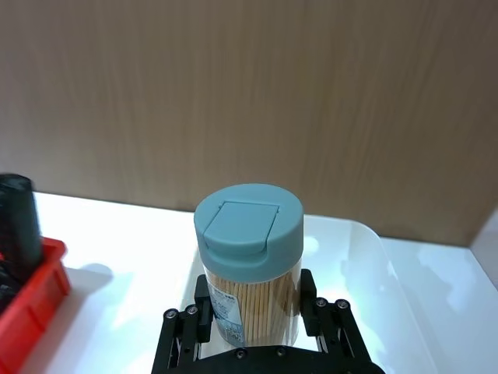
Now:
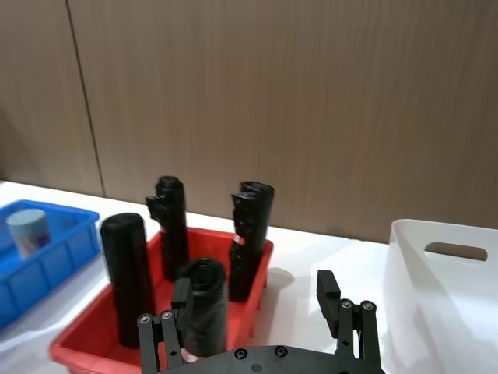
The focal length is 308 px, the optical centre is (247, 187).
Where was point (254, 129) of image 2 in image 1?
[59, 85]
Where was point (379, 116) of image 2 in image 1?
[209, 71]
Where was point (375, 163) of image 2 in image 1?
[214, 129]
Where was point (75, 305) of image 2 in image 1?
out of view
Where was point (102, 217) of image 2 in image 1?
out of view
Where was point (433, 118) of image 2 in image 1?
[272, 74]
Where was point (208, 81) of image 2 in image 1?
out of view
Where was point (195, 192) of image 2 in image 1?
[11, 165]
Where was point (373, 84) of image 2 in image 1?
[196, 26]
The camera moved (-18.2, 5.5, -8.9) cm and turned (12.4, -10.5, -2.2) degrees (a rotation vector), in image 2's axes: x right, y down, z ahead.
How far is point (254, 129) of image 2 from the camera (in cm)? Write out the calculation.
Same point in image 1: (59, 85)
Lens distortion: small
Without the rotation = (59, 85) rotated by (-12.4, 10.5, 2.2) degrees = (138, 155)
Disparity in x = 138 - 254 = -116 px
Pixels from centre = 138 - 247 = -109 px
Depth = (focal length * move right - pixels from centre * move ahead) / disparity = (308 * (-18.2) - (-109) * (-8.9)) / (-116) = (-5605.6 - 970.1) / (-116) = -6575.7 / (-116) = 56.7 cm
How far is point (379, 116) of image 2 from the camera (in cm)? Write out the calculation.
Same point in image 1: (209, 71)
Lens distortion: small
Without the rotation = (209, 71) rotated by (-12.4, 10.5, 2.2) degrees = (269, 143)
Disparity in x = 269 - 379 = -110 px
Pixels from centre = 269 - 247 = 22 px
Depth = (focal length * move right - pixels from centre * move ahead) / disparity = (308 * (-18.2) - 22 * (-8.9)) / (-110) = (-5605.6 - (-195.8)) / (-110) = -5409.8 / (-110) = 49.2 cm
